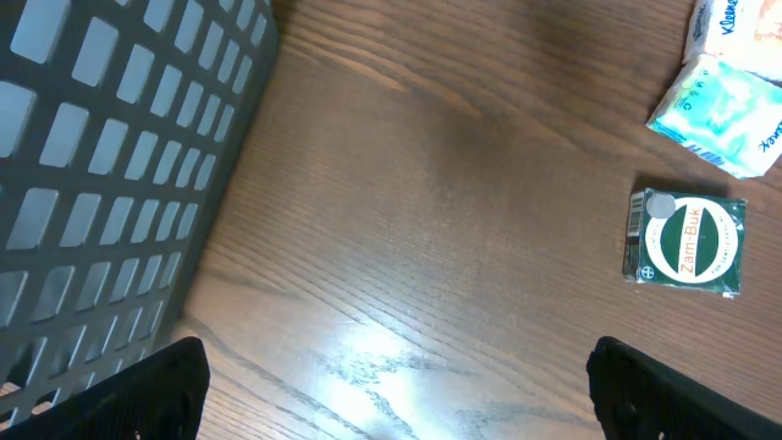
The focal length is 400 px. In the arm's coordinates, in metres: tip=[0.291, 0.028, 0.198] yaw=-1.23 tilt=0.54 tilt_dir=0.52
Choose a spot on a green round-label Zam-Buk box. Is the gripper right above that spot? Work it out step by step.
Green round-label Zam-Buk box: pixel (686, 226)
Spot straight below the gripper: (420, 287)
Gap right in the image ≈ 0.174 m
Gap up in the image ≈ 0.044 m
Image right, in the arm's axes = (cos(yaw), sin(yaw)) = (cos(-1.23), sin(-1.23)) = (0.334, -0.942)
Image up, in the arm's axes = (-sin(yaw), cos(yaw)) = (0.942, 0.334)
Move = gap right · image right + gap up · image up = 0.174 · (0.334, -0.942) + 0.044 · (0.942, 0.334) = (0.100, -0.149) m
Target = tip + move = (0.291, 0.028) + (0.100, -0.149) = (0.391, -0.121) m
Distance to move = √(0.100² + (-0.149)²) = 0.179 m
Lined up (within 0.02 m)? 0.179 ≥ 0.02, so no
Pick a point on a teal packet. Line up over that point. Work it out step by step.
Teal packet: pixel (717, 114)
Spot straight below the gripper: (420, 287)
Gap right in the image ≈ 0.193 m
Gap up in the image ≈ 0.117 m
Image right, in the arm's axes = (cos(yaw), sin(yaw)) = (cos(-1.23), sin(-1.23)) = (0.334, -0.942)
Image up, in the arm's axes = (-sin(yaw), cos(yaw)) = (0.942, 0.334)
Move = gap right · image right + gap up · image up = 0.193 · (0.334, -0.942) + 0.117 · (0.942, 0.334) = (0.175, -0.143) m
Target = tip + move = (0.291, 0.028) + (0.175, -0.143) = (0.466, -0.115) m
Distance to move = √(0.175² + (-0.143)²) = 0.226 m
Lined up to begin with (within 0.02 m)? 0.226 ≥ 0.02, so no
